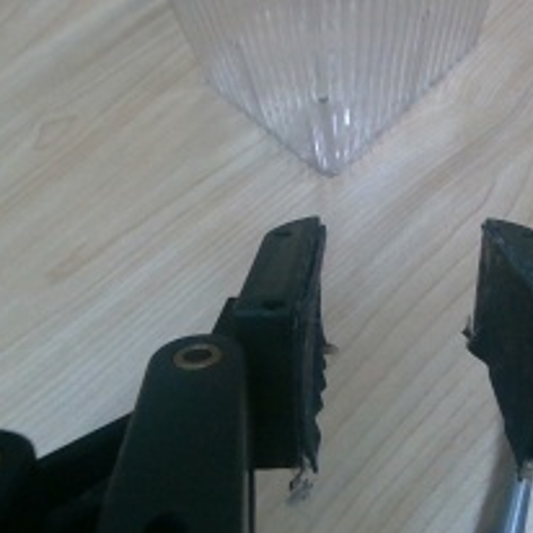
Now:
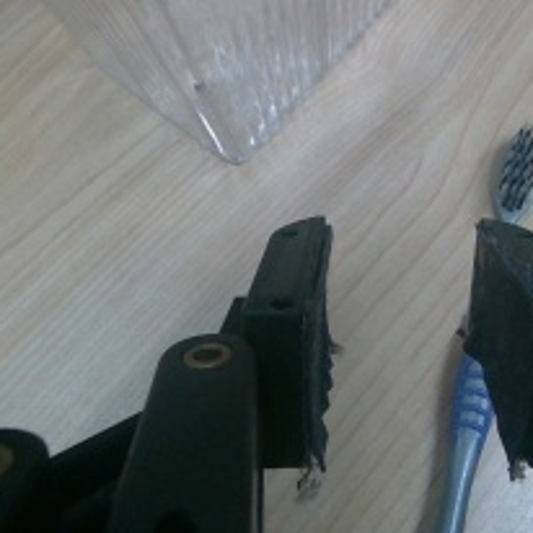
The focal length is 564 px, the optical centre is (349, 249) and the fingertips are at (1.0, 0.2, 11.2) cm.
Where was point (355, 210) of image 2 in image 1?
[433, 223]
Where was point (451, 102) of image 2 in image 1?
[522, 136]
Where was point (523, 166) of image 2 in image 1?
out of view
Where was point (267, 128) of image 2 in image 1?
[360, 146]
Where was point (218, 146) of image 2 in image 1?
[319, 157]
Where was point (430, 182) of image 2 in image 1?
[501, 203]
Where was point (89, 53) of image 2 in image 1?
[207, 72]
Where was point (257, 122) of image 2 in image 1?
[353, 141]
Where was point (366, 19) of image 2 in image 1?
[449, 61]
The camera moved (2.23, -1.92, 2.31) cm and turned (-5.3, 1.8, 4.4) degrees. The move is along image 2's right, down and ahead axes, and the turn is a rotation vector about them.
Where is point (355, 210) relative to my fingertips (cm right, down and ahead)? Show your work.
In image 1: (433, 223)
Lens distortion: small
Without the rotation = (433, 223) rotated by (5.3, -1.8, -4.4) degrees = (411, 165)
Parallax in x = 411 - 355 = 56 px
Pixels from centre = 411 - 349 = 62 px
Depth = (focal length * move right - pixels from centre * move ahead) / parallax = (564 * 2.23 - 62 * 2.31) / 56 = (1257.72 - 143.22) / 56 = 1114.5 / 56 = 19.9 cm
Right of the camera = (x - centre x) * depth / focal length = (355 - 349) * 19.9 / 564 = 0.2 cm
Down from the camera = (y - centre y) * depth / focal length = (210 - 249) * 19.9 / 564 = -1.4 cm
From the fingertips = (right, down, depth) - fingertips = (0.2, -1.4, 19.9) - (1.0, 0.2, 11.2) = (-0.8, -1.6, 8.7) cm
Would closing now pinch that exact spot? no
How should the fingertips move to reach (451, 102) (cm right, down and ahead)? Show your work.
In image 1: (522, 136)
Lens distortion: small
Without the rotation = (522, 136) rotated by (5.3, -1.8, -4.4) degrees = (495, 69)
Parallax in x = 495 - 451 = 44 px
Pixels from centre = 495 - 349 = 146 px
Depth = (focal length * move right - pixels from centre * move ahead) / parallax = (564 * 2.23 - 146 * 2.31) / 44 = (1257.72 - 337.26) / 44 = 920.46 / 44 = 20.9 cm
Right of the camera = (x - centre x) * depth / focal length = (451 - 349) * 20.9 / 564 = 3.8 cm
Down from the camera = (y - centre y) * depth / focal length = (102 - 249) * 20.9 / 564 = -5.4 cm
From the fingertips = (right, down, depth) - fingertips = (3.8, -5.4, 20.9) - (1.0, 0.2, 11.2) = (2.8, -5.6, 9.7) cm
Would closing now pinch that exact spot? no
